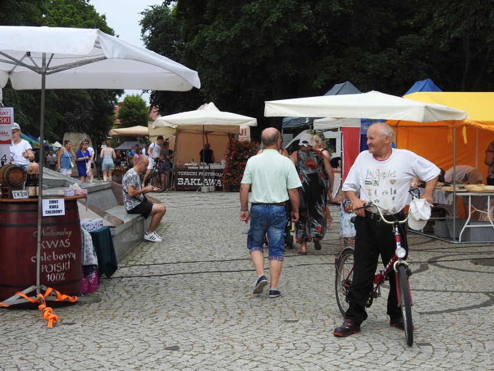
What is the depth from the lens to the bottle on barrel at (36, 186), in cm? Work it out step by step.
Edges: (36, 173), (36, 196)
Physical size across the line of sight ≈ 22.5 cm
Size in the image = 196 − 173 = 23 px
Focal length ≈ 640 px
Distance = focal length × physical size ÷ size in the image = 640 × 22.5 ÷ 23 = 626.1 cm
